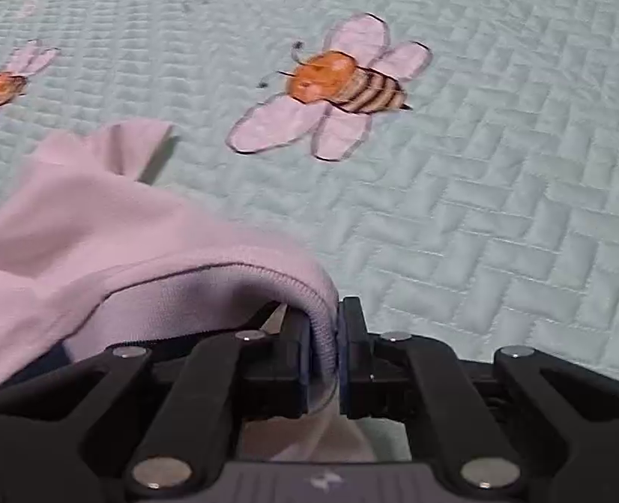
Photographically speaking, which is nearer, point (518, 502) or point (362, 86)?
point (518, 502)

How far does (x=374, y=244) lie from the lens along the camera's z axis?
256mm

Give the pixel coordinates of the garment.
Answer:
(51, 279)

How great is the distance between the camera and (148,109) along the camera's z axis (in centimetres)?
38.1

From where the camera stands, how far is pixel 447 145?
281 millimetres

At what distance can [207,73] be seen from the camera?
390mm

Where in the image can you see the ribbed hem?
[253, 268]

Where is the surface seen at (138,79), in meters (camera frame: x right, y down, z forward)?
(-0.138, -0.134, 0.417)

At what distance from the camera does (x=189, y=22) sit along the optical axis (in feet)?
1.499

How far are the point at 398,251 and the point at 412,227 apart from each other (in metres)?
0.014

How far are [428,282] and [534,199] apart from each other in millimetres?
65

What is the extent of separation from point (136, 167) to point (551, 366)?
28.9 centimetres

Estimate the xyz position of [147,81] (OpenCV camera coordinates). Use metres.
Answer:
(-0.128, -0.130, 0.410)

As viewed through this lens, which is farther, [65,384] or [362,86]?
[362,86]

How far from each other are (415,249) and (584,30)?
0.200 meters

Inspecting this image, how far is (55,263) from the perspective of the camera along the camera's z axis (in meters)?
0.226

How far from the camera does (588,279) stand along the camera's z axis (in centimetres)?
21.2

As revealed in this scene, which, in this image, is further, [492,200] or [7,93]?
[7,93]

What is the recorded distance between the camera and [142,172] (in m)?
0.329
